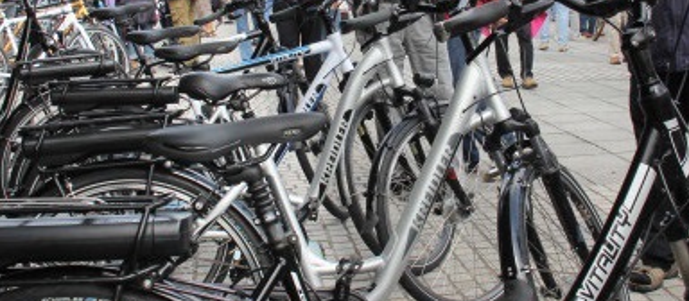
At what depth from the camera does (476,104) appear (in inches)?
131

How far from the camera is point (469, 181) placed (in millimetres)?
3746

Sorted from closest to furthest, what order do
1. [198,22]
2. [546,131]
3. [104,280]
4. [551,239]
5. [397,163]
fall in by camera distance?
[104,280], [551,239], [397,163], [198,22], [546,131]

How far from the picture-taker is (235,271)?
3151 mm

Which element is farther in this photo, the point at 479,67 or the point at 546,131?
the point at 546,131

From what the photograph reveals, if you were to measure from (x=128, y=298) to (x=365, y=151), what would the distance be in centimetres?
263

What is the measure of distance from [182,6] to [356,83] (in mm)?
9894

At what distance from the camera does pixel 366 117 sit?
4.45 metres

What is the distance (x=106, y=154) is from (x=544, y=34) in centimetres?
1326

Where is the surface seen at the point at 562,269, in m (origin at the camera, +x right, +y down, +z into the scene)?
(0.67, 0.37, 3.12)

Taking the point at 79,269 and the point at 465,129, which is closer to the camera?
the point at 79,269

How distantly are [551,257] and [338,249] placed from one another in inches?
78.3

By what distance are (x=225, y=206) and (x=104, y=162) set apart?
1.15 meters

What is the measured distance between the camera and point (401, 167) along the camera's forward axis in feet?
13.3

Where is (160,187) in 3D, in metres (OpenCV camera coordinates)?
(-0.58, 0.12, 3.27)

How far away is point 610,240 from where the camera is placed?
89.9 inches

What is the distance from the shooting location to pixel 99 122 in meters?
3.48

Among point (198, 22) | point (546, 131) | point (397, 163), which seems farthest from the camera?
point (546, 131)

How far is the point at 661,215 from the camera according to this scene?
7.38 ft

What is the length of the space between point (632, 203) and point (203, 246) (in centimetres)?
152

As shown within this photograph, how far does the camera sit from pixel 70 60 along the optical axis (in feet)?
16.2

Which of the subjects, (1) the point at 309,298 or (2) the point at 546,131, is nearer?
(1) the point at 309,298

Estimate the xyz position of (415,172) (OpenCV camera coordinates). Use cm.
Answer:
(28, 9, 403)
